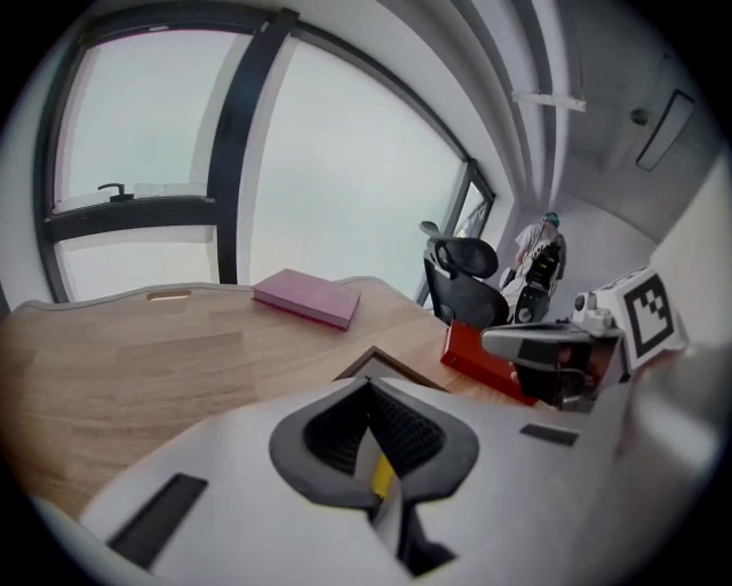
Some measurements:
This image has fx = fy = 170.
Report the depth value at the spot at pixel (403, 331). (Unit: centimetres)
I'd say 41.4 centimetres.

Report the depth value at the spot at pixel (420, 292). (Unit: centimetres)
I'd say 186.0 centimetres.

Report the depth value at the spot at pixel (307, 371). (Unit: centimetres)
I'd say 24.8 centimetres.

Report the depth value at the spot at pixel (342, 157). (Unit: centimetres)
I'd say 73.0 centimetres.

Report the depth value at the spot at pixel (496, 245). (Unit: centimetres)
I'd say 188.0 centimetres.

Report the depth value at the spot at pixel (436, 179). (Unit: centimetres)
I'd say 118.3 centimetres.

